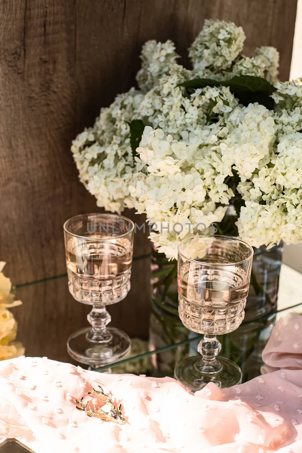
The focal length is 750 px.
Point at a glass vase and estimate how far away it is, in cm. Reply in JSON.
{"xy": [231, 342], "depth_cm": 84.2}
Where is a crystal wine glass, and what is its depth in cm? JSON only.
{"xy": [211, 305], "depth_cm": 70.5}
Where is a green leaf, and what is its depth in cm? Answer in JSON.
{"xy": [241, 88], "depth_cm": 76.6}
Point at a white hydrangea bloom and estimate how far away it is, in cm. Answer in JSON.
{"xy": [176, 191], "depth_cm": 68.7}
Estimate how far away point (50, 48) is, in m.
0.822
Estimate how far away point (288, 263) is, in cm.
103.2
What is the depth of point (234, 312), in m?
0.716
